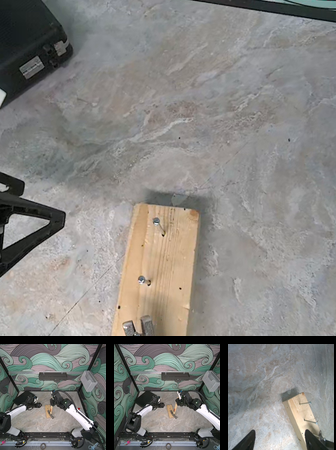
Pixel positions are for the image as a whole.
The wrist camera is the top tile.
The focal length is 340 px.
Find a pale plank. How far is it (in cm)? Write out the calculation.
Position in the image: (166, 249)
Edge pixels: (120, 278), (192, 284)
Size in pixels = √((192 - 120)² + (284 - 278)²) = 72 px
True size ≈ 7.9 cm
Distance = focal length · true size / size in pixels = 340 · 7.9 / 72 = 37.3 cm
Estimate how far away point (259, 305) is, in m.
0.383
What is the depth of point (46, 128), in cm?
50.6
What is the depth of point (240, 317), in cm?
38.2
